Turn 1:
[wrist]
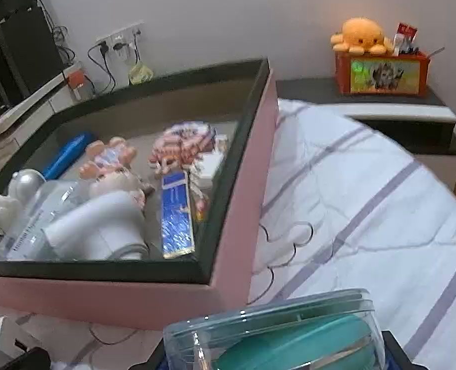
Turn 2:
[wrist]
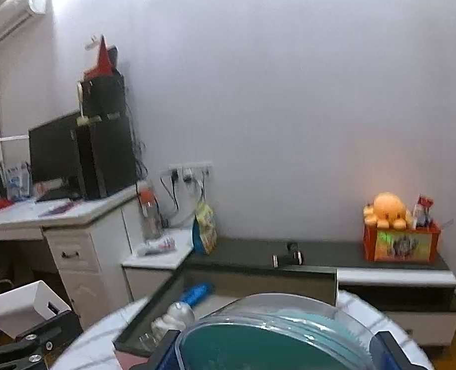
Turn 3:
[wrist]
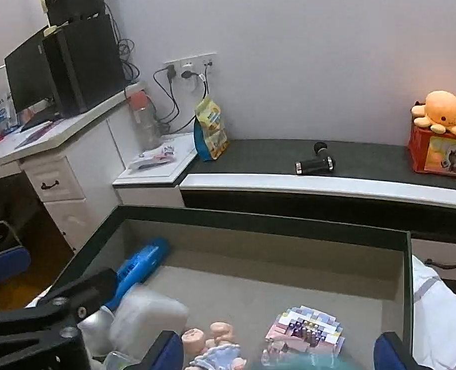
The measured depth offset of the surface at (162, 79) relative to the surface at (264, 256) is 39.9 inches.
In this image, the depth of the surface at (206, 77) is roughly 47.7 inches.
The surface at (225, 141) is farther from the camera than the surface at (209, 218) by 39.2 inches.
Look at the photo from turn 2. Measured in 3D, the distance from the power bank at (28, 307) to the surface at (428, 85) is 59.4 inches.
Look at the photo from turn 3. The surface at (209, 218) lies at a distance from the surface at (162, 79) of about 45.6 inches.
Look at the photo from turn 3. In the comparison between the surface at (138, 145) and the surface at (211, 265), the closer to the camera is the surface at (211, 265).
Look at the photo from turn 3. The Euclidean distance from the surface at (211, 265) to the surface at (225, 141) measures 40.1 inches.
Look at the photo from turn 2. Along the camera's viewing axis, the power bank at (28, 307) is 5.9 inches out.
